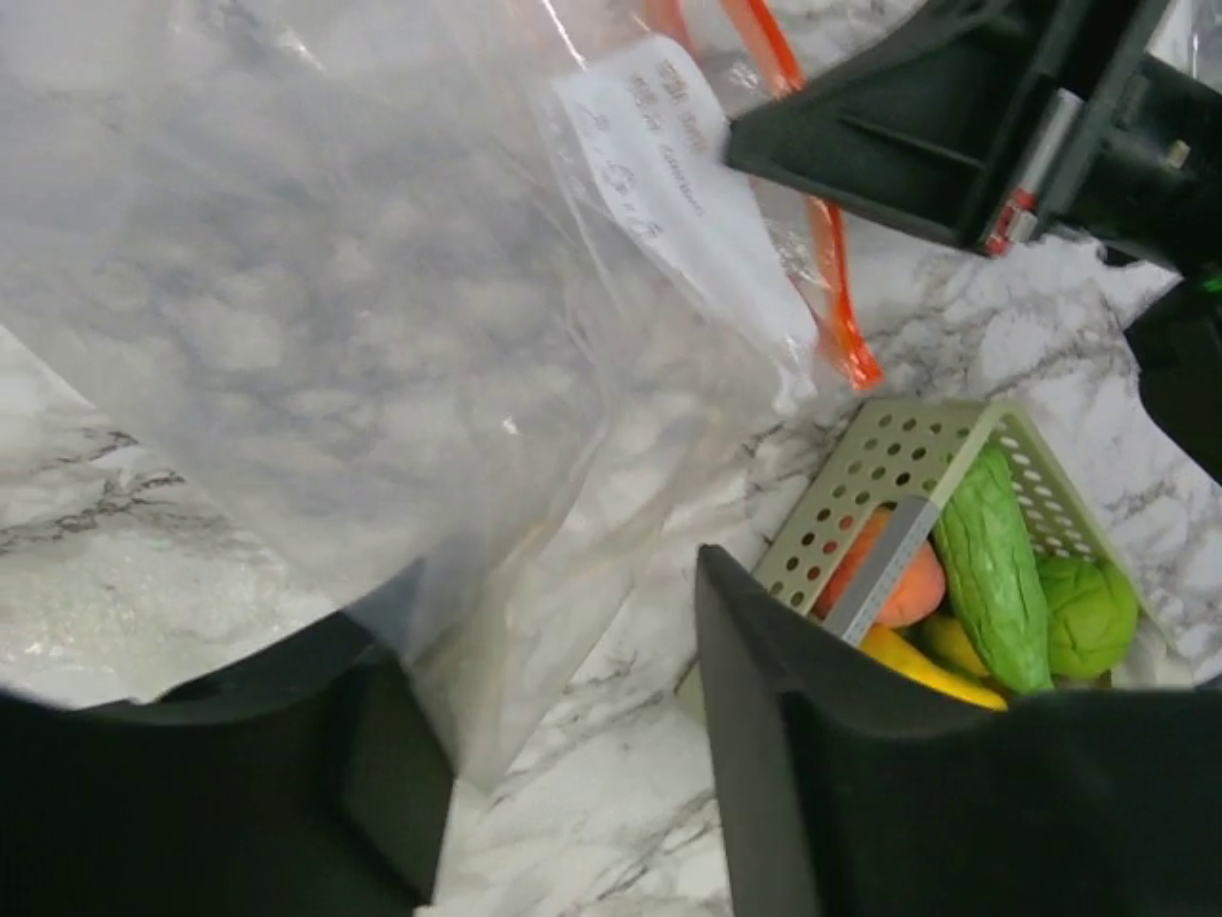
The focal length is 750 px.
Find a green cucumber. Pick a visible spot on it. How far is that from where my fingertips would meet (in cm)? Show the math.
Where the fingertips would meet: at (583, 562), depth ≈ 14.9 cm
Green cucumber: at (982, 543), depth ≈ 34.5 cm
Ahead = object depth − fingertip depth = 34.5 − 14.9 = 19.6 cm
Right of the fingertips ≈ 17.6 cm
Down from the fingertips ≈ 1.6 cm
Distance = √(ahead² + right² + down²) = √(19.6² + 17.6² + 1.6²) = 26.4 cm
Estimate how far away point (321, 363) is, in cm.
26.9
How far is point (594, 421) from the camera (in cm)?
32.7
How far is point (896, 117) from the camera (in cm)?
23.2
